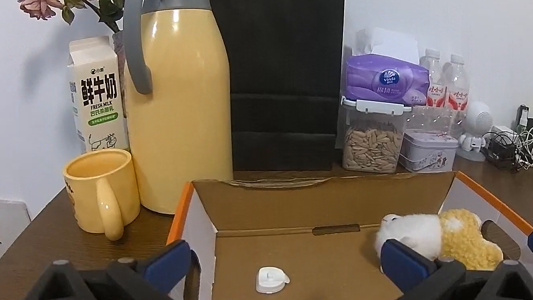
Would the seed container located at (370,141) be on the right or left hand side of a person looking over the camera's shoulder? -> Right.
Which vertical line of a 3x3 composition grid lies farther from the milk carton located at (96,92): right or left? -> Right.
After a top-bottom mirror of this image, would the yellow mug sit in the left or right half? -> Left.
